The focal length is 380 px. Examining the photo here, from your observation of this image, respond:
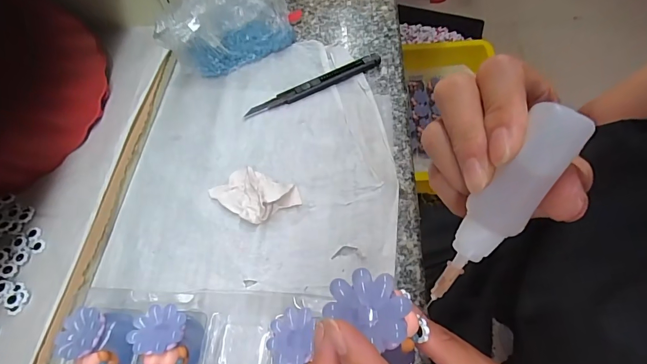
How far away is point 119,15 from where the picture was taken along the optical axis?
46.6 centimetres

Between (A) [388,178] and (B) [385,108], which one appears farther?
(B) [385,108]

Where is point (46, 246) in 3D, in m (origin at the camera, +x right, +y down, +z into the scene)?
(-0.237, 0.056, 0.326)

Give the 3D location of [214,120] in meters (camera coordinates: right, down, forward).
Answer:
(-0.116, -0.065, 0.409)

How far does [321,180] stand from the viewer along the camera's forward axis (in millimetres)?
360

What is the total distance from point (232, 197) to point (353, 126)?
14.2 cm

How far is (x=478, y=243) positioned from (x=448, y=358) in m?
0.06

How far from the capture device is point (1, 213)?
346 millimetres

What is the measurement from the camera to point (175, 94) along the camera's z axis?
1.451 feet

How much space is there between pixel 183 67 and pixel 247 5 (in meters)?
0.10

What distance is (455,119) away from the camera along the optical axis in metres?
0.15

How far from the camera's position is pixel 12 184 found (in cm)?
35.5

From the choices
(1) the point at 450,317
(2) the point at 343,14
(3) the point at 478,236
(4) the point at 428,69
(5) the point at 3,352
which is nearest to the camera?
(3) the point at 478,236

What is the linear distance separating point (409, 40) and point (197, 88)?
162.6cm

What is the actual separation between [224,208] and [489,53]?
1158 mm

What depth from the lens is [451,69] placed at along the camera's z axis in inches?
46.08

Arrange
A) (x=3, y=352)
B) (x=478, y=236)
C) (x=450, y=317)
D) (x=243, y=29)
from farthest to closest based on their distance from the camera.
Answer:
(x=243, y=29) > (x=450, y=317) > (x=3, y=352) > (x=478, y=236)

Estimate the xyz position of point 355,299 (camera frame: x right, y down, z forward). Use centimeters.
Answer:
(1.4, 5.1, 16.4)

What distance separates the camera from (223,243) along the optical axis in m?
0.33

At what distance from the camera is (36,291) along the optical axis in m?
0.30

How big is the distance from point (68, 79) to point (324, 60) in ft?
0.87

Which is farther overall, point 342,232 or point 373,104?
point 373,104

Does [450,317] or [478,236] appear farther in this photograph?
[450,317]
